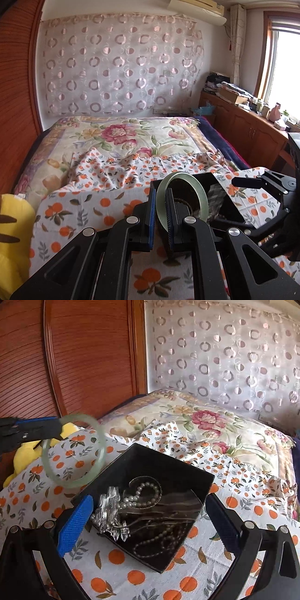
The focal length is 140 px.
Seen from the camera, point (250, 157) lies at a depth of 126cm.
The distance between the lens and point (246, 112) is 128cm.
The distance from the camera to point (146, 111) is 205cm.
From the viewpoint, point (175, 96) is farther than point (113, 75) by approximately 34cm.
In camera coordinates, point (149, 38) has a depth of 145cm.
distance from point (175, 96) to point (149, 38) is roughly 95cm
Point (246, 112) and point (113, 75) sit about 168cm from each other.
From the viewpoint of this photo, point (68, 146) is 82cm away.
